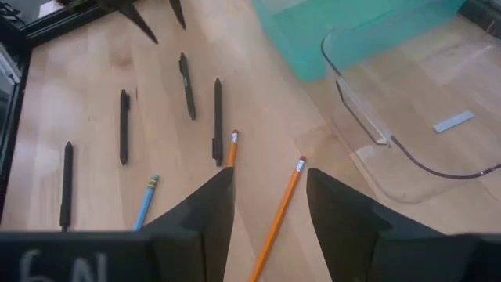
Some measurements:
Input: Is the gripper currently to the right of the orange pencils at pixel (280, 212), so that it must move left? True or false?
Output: false
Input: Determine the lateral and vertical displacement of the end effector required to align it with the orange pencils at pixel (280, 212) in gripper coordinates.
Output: 0.9 in to the right; 4.4 in down
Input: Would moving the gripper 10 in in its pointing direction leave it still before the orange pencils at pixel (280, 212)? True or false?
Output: false
